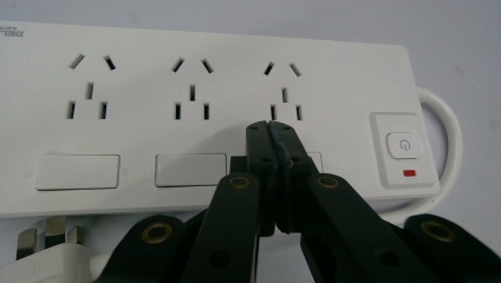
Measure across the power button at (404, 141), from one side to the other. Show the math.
Actual span: about 1.3 cm
Edge pixels: (404, 132), (404, 158)
Span in the image = 158 - 132 = 26 px
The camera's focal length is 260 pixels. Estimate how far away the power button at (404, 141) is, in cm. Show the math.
Depth = focal length * actual span / span in the image = 260 * 1.3 / 26 = 13.0 cm
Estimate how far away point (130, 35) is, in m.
0.120
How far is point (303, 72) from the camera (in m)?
0.127
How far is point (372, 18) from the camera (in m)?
0.176
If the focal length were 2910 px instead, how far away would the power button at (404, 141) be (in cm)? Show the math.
Depth = focal length * actual span / span in the image = 2910 * 1.3 / 26 = 145.5 cm
